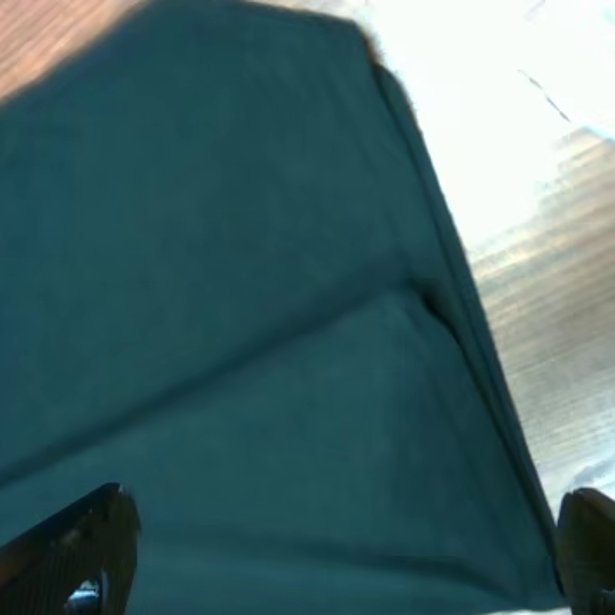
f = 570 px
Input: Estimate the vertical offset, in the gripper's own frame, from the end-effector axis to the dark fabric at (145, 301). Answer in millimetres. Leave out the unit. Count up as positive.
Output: -44
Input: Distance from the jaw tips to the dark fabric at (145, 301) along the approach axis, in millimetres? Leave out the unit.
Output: 192
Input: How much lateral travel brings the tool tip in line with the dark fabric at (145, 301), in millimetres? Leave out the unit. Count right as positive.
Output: -104
